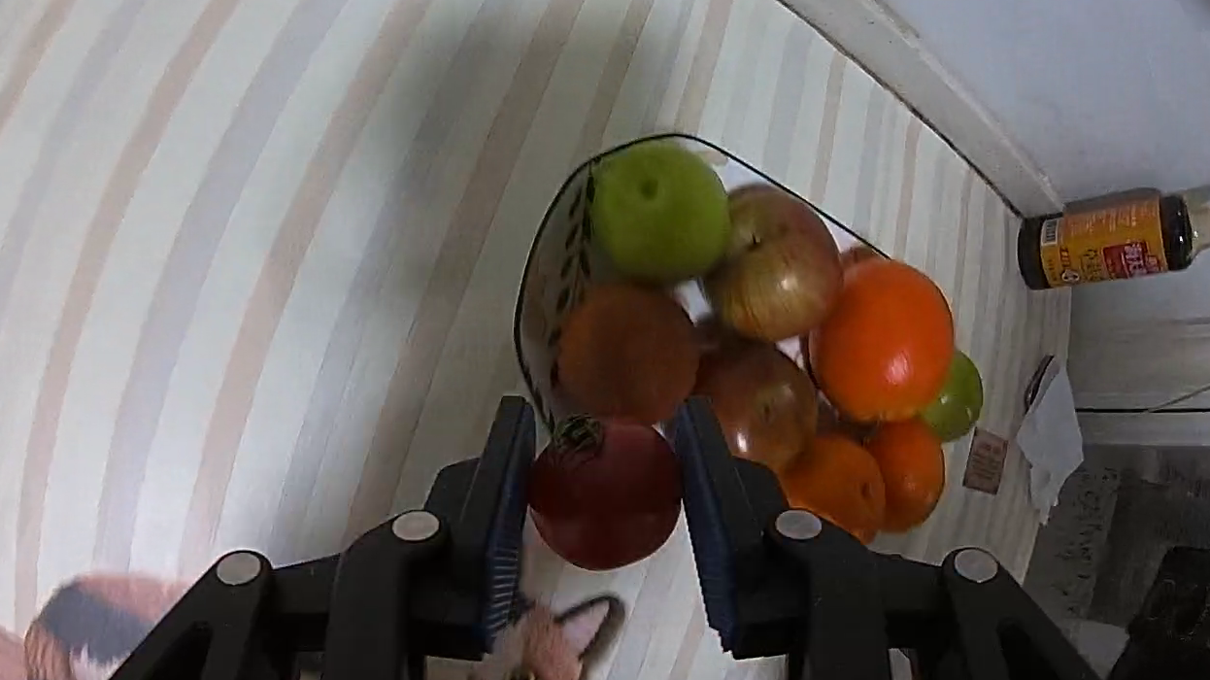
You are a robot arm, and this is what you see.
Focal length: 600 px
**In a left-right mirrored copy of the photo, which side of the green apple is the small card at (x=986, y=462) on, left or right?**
left

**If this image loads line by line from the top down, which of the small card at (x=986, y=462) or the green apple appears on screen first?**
the green apple

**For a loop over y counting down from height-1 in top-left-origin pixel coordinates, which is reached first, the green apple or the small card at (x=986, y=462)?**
the small card

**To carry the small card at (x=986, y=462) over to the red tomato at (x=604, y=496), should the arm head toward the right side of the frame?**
no

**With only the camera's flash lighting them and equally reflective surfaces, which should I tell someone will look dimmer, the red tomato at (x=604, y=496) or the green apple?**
the green apple

